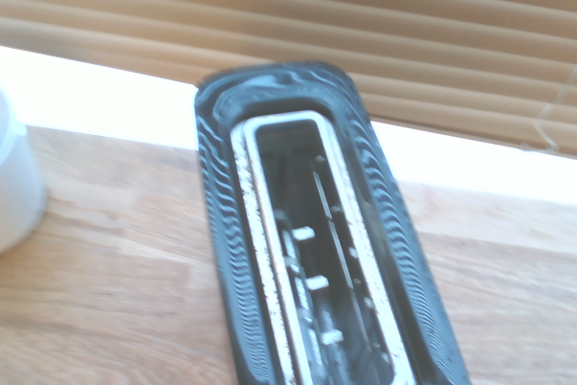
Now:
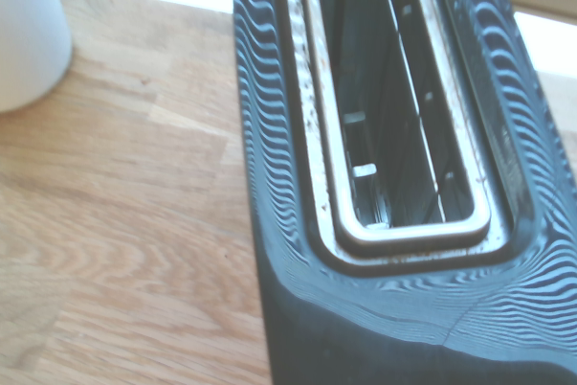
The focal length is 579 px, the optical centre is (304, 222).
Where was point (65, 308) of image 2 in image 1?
out of view
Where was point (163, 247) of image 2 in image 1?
[145, 370]
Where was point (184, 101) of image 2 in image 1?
[150, 232]
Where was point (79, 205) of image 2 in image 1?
[67, 338]
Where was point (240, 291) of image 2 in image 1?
out of view
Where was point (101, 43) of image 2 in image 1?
[71, 183]
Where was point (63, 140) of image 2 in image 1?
[46, 278]
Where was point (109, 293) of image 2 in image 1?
out of view
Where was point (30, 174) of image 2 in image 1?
[19, 313]
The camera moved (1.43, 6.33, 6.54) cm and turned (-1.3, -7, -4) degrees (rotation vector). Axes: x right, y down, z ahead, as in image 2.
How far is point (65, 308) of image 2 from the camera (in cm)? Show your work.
Match in image 1: out of view, so can't triangulate
Estimated depth ≈ 28.7 cm
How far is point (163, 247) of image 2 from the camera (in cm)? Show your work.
Match in image 1: (145, 370)
Lens distortion: small
Corrected for the turn = (145, 370) rotated by (1.3, 7, 4) degrees = (210, 344)
Disparity in y = 344 − 247 = 97 px
Pixels from centre = 344 − 222 = 122 px
Depth = (focal length × move down − pixels from centre × move ahead) / disparity = (579 × 6.33 − 122 × 6.54) / 97 = (3665.07 − 797.88) / 97 = 2867.19 / 97 = 29.6 cm
